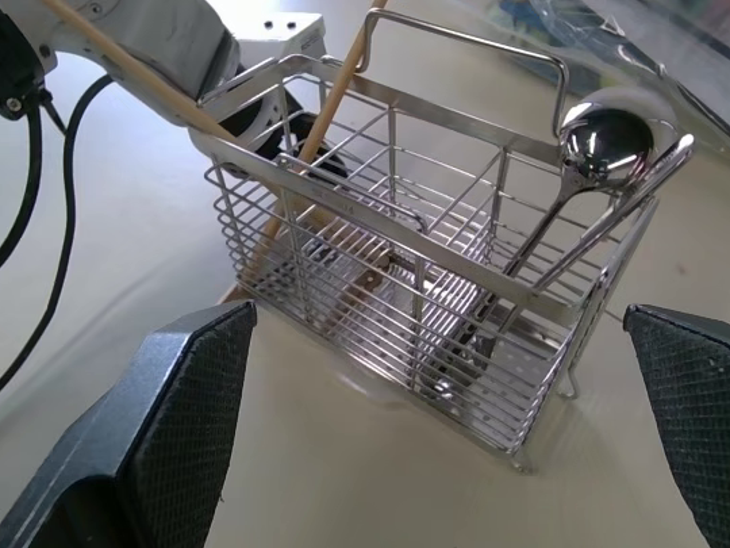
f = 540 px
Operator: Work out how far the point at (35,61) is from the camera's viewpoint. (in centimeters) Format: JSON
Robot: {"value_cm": 22.2}
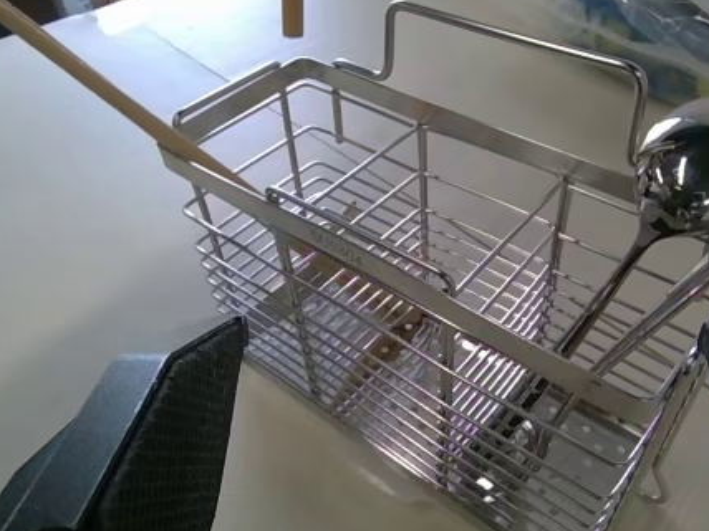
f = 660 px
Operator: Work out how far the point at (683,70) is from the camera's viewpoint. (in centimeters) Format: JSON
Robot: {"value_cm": 46.0}
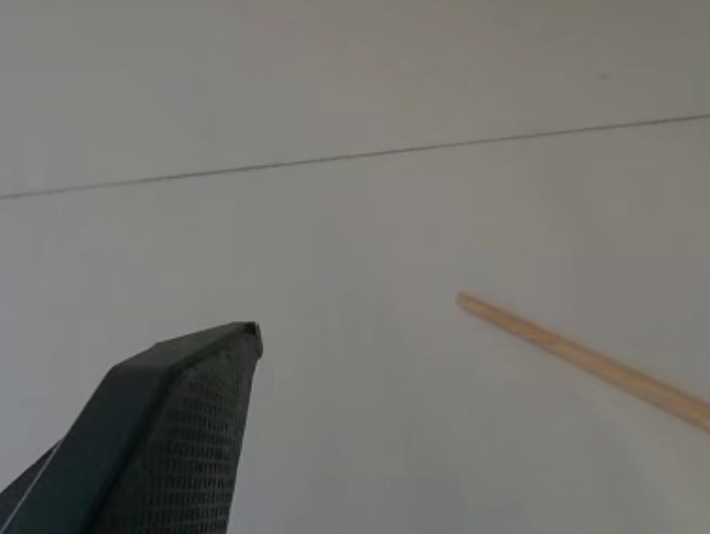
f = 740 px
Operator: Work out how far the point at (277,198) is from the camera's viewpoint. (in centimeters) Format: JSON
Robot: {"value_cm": 26.8}
